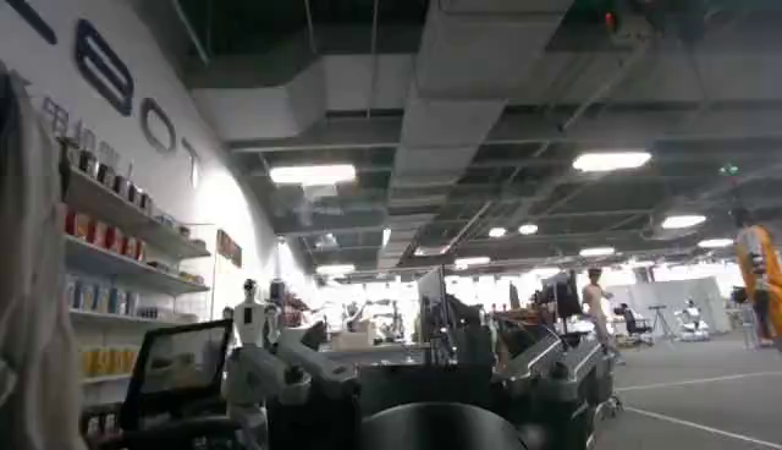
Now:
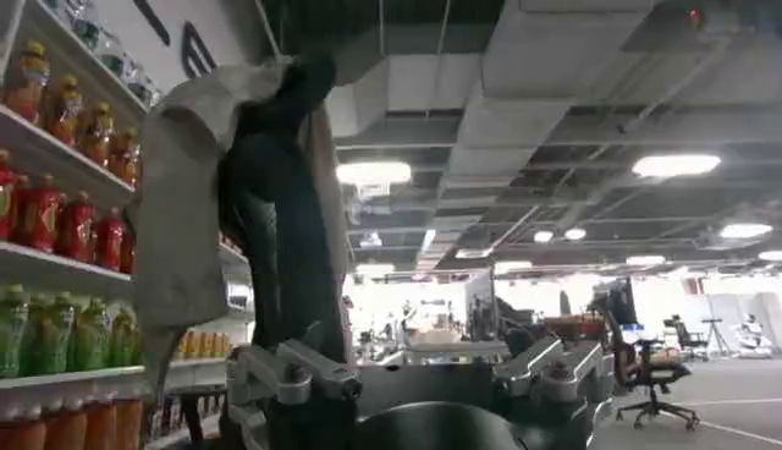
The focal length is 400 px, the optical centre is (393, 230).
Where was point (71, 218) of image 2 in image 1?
out of view
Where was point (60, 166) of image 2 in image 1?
out of view
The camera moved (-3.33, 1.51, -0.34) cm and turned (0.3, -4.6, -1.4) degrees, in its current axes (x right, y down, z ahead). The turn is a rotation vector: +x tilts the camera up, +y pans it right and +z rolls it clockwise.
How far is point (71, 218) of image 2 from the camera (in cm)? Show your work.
Same point in image 1: out of view, so can't triangulate
Estimated depth ≈ 88.8 cm
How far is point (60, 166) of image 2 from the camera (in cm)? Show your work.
Same point in image 1: out of view, so can't triangulate
Estimated depth ≈ 88.0 cm
